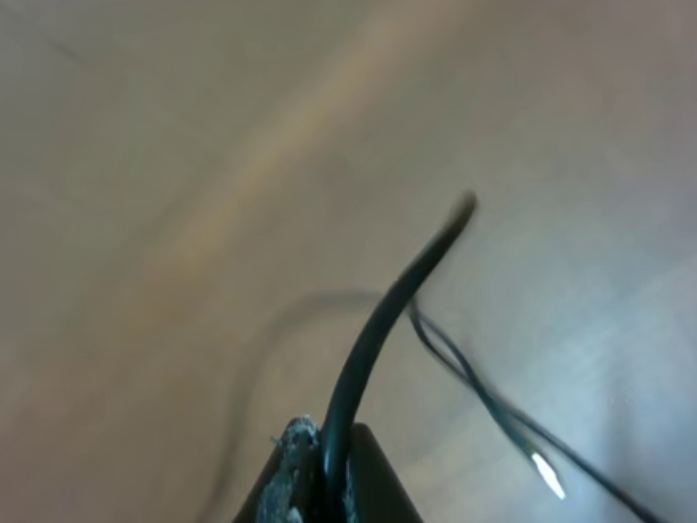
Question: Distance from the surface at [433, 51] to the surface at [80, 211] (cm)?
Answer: 38.7 centimeters.

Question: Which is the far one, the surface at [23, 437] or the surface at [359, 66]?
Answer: The surface at [23, 437].

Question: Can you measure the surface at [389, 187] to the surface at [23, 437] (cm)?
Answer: 53.6 centimeters.

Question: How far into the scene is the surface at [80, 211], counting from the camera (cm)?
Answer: 53.2 centimeters.

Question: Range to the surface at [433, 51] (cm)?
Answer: 47.2 centimeters.

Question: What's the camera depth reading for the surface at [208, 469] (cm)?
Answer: 45.6 centimeters.

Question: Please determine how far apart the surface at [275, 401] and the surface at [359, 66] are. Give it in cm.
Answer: 33.1 centimeters.

